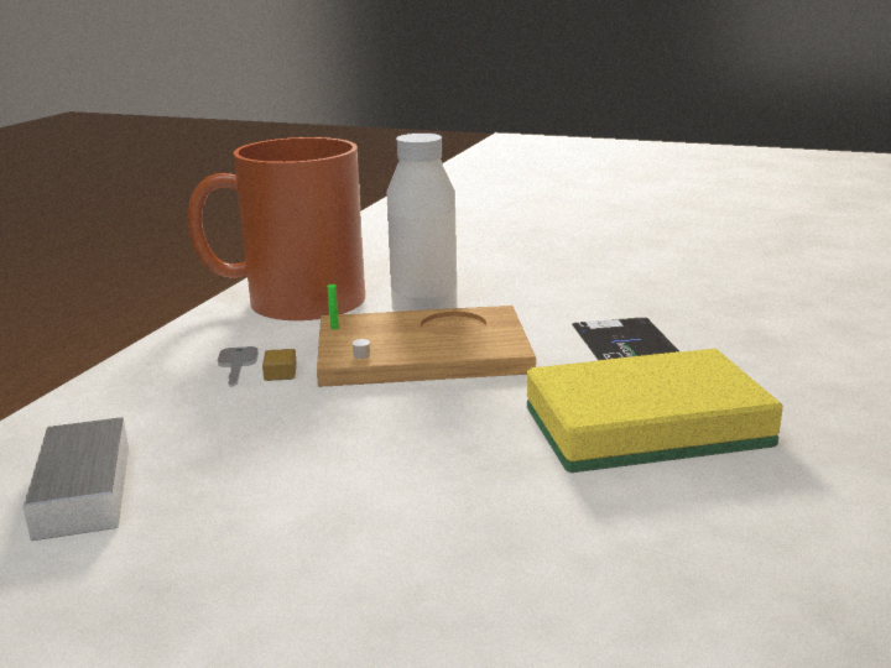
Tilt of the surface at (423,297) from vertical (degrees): 1
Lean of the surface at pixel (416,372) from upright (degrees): 0
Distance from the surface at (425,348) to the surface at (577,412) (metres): 0.138
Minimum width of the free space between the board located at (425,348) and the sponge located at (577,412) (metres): 0.040
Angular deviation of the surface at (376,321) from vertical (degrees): 90
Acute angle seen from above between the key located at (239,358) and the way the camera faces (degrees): 5
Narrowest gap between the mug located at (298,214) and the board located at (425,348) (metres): 0.022
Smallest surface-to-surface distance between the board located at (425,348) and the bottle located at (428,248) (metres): 0.013
